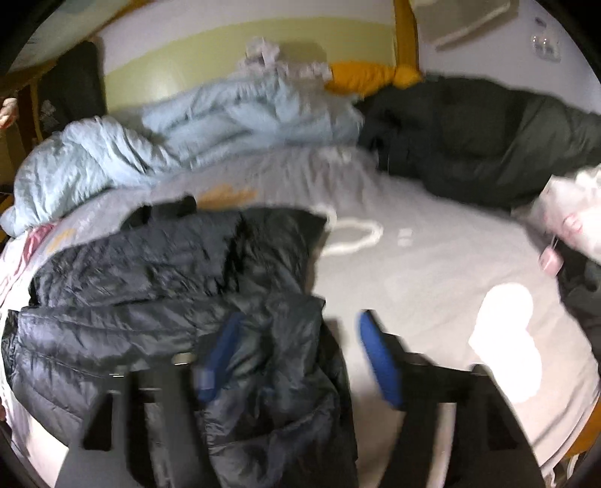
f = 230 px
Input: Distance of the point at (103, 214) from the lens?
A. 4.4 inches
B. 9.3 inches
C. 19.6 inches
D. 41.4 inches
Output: C
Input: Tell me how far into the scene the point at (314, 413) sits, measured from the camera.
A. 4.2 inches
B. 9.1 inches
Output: A
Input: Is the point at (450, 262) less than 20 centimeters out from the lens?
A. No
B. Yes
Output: A
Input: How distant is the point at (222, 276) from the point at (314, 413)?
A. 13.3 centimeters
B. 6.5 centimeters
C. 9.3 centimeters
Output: A
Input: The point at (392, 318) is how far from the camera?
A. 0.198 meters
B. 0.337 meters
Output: A
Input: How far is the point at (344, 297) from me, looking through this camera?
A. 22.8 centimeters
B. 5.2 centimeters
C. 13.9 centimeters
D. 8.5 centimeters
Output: A
